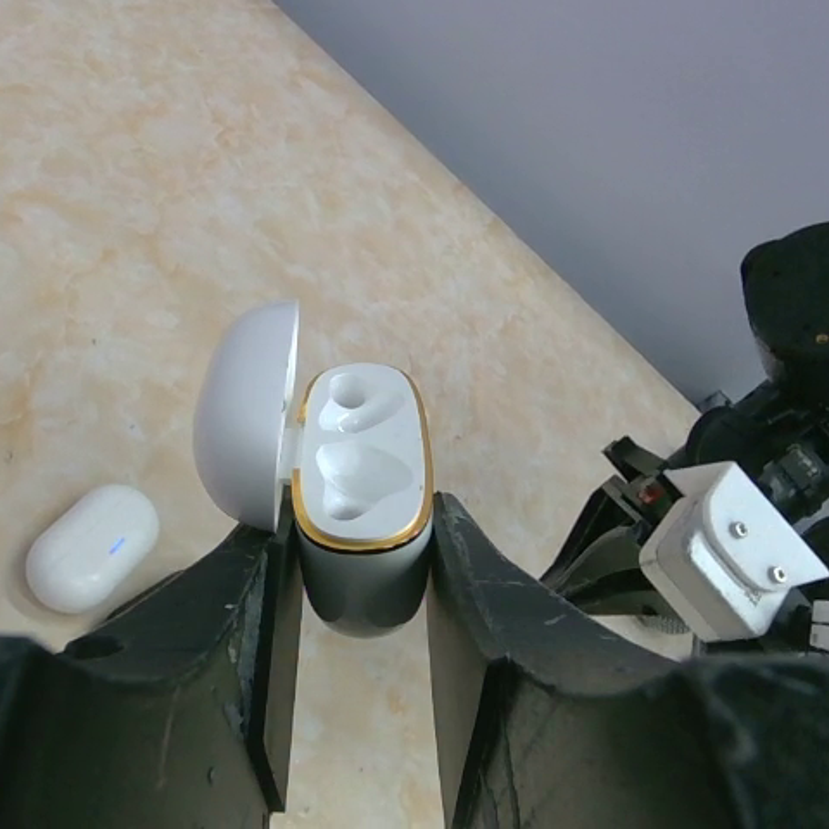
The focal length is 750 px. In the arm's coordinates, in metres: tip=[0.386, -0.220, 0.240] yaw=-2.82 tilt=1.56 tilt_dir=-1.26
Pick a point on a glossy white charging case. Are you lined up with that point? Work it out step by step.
Glossy white charging case: pixel (346, 453)
Where the gripper would land if lowered straight down: (361, 511)
Gap right in the image ≈ -0.016 m
Gap up in the image ≈ -0.008 m, after correcting for the viewing angle (in raw pixels, the point is above the landing spot)
Image right, in the arm's axes = (cos(yaw), sin(yaw)) = (cos(-2.82), sin(-2.82)) = (-0.949, -0.316)
Image up, in the arm's axes = (-sin(yaw), cos(yaw)) = (0.316, -0.949)
Move = gap right × image right + gap up × image up = -0.016 × (-0.949, -0.316) + (-0.008) × (0.316, -0.949) = (0.013, 0.013) m
New position = tip + move = (0.386, -0.220) + (0.013, 0.013) = (0.399, -0.207) m
Distance to move = √(0.013² + 0.013²) = 0.018 m
Lined up (within 0.02 m)? 0.018 < 0.02, so yes
